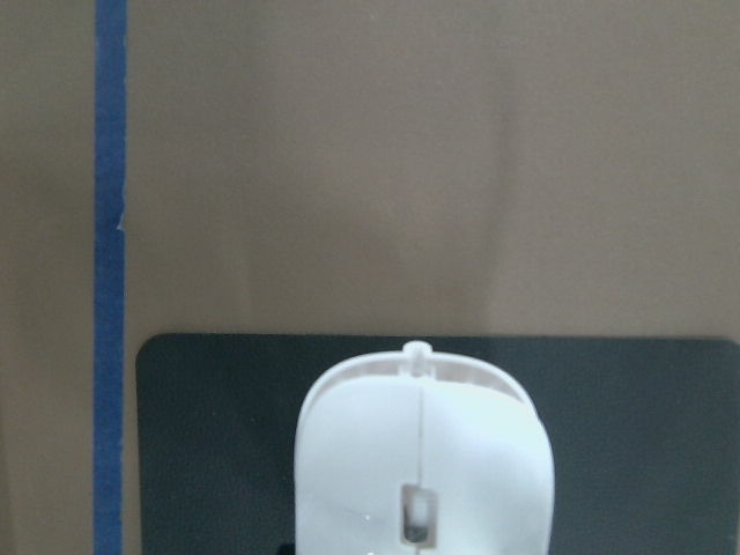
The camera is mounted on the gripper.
How much distance separates the camera from the mouse at (422, 463)? Answer in a sentence. The z-distance from the camera to the mouse at (422, 463) is 135 mm.
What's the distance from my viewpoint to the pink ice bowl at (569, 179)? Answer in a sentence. I can't see the pink ice bowl here.
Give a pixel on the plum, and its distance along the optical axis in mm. I can't tell, because I don't see any plum.
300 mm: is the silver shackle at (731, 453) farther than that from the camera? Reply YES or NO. There isn't a silver shackle in this view.
